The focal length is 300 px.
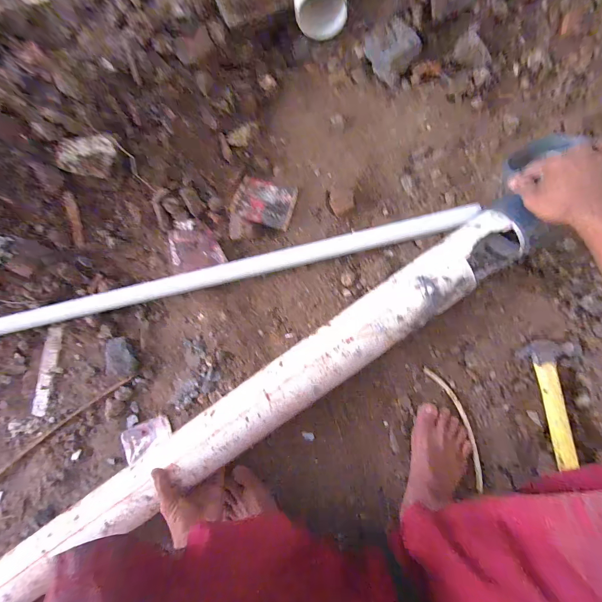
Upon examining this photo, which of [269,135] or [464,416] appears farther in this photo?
[269,135]

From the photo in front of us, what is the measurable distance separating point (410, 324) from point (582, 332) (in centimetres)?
29.1

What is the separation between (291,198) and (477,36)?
0.466 metres

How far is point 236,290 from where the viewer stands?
0.569 metres

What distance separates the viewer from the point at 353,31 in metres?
0.592

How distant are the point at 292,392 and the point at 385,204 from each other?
388 mm

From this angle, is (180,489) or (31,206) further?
(31,206)

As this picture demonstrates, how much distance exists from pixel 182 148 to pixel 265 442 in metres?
0.569

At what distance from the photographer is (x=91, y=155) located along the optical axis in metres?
0.526

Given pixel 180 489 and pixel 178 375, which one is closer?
pixel 180 489

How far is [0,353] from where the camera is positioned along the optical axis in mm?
606

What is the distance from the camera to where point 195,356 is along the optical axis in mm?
573

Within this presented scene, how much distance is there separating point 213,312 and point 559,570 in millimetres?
528

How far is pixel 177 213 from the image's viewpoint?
56.9cm

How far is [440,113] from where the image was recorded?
1.886ft

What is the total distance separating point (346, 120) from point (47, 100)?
52.5 cm

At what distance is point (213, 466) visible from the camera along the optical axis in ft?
1.492

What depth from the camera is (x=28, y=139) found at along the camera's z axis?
1.683 ft

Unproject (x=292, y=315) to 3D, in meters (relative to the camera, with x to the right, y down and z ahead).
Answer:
(-0.016, 0.028, 0.564)

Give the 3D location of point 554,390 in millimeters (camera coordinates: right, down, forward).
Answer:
(403, 143, 471)

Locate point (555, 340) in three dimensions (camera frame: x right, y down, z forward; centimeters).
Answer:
(42.5, 6.7, 49.5)

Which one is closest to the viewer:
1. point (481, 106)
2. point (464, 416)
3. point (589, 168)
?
point (589, 168)

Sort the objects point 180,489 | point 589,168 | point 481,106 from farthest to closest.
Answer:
point 481,106 → point 180,489 → point 589,168
